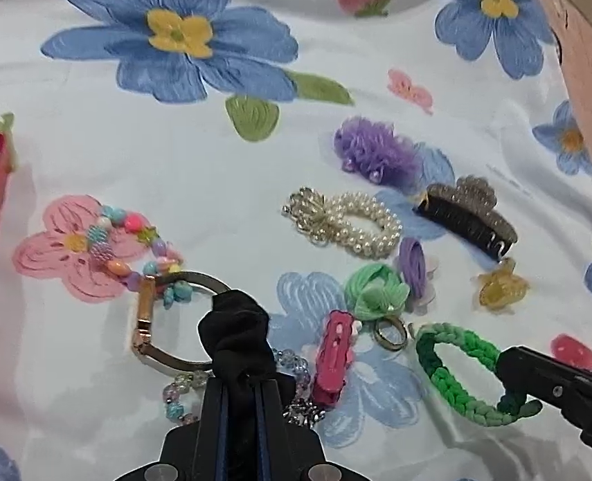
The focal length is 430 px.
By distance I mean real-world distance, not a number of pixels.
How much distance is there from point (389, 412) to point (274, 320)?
83 millimetres

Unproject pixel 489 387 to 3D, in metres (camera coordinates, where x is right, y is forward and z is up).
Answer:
(0.131, 0.252, -0.093)

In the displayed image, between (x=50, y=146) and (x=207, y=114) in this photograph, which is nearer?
(x=50, y=146)

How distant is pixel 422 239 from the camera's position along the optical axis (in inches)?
12.87

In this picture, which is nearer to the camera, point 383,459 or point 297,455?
point 297,455

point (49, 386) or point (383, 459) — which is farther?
point (383, 459)

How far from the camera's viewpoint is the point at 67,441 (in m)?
0.152

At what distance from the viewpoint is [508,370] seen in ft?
0.636

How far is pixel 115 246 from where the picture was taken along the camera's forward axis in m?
0.234

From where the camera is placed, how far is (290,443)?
8.7 centimetres

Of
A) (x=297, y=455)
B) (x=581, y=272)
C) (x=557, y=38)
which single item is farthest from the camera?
(x=557, y=38)

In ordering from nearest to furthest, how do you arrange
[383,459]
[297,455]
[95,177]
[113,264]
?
[297,455], [383,459], [113,264], [95,177]

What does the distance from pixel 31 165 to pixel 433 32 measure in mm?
586

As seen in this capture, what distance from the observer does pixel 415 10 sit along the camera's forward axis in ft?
1.916

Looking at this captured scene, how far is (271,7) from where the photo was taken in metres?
0.499

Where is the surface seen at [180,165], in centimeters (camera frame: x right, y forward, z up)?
(-8.1, 29.5, 5.5)

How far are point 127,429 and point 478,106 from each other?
63.1cm

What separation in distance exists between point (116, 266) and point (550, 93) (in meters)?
0.683

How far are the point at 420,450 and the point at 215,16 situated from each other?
477 millimetres

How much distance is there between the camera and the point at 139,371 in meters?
0.188

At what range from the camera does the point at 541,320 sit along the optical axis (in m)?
0.325

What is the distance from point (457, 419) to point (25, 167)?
32.4cm

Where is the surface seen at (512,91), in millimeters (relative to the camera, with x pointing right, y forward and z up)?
(352, 598, 244)
